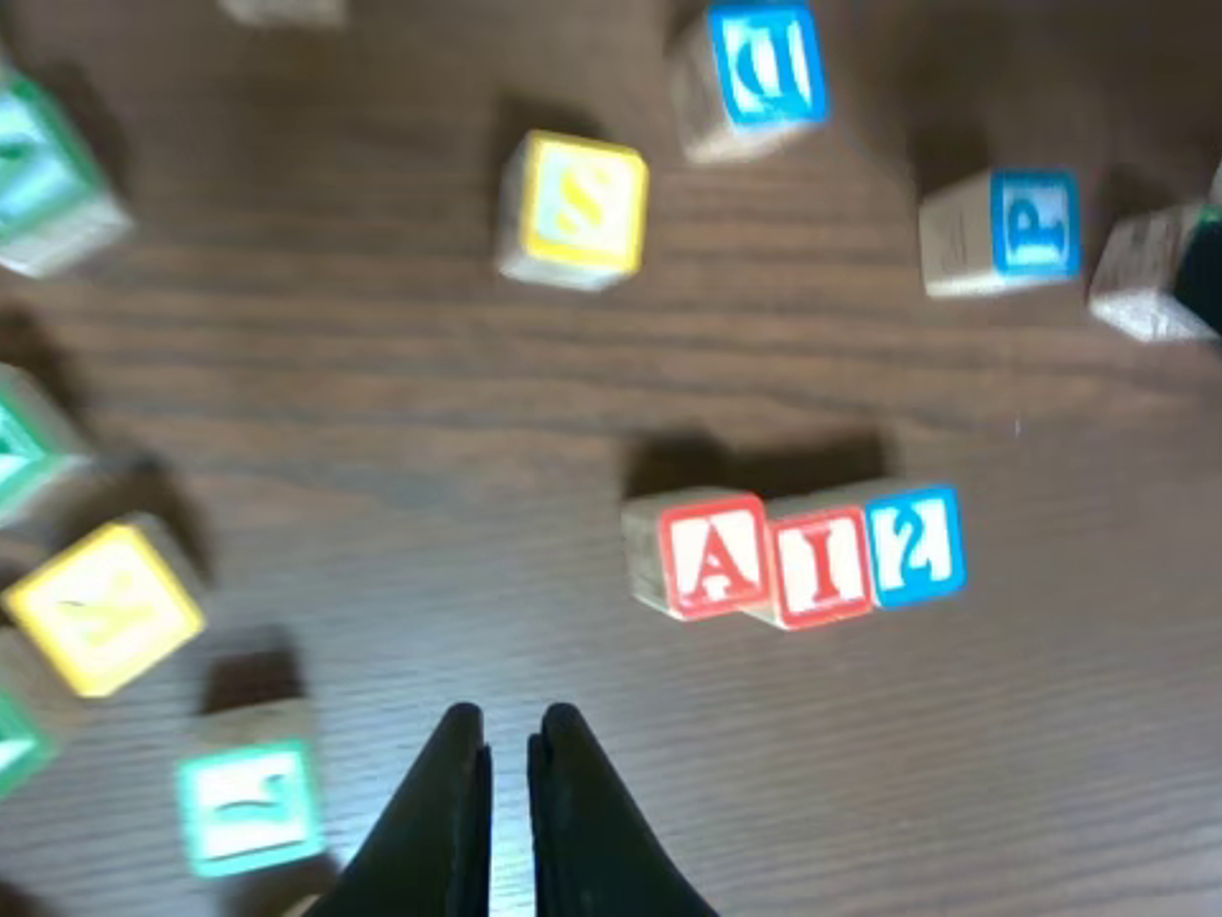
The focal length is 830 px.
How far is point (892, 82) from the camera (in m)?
0.260
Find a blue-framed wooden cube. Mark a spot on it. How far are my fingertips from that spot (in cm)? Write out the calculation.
Where the fingertips would meet: pixel (496, 752), depth ~ 9.5 cm
Blue-framed wooden cube: pixel (744, 62), depth ~ 21.7 cm
Ahead = object depth - fingertip depth = 21.7 - 9.5 = 12.2 cm
Right of the fingertips ~ 6.4 cm
Down from the fingertips ~ -13.8 cm
Total distance = sqrt(ahead**2 + right**2 + down**2) = sqrt(12.2**2 + 6.4**2 + (-13.8)**2) = 19.5 cm
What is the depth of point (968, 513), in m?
0.270
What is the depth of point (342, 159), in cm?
22.5
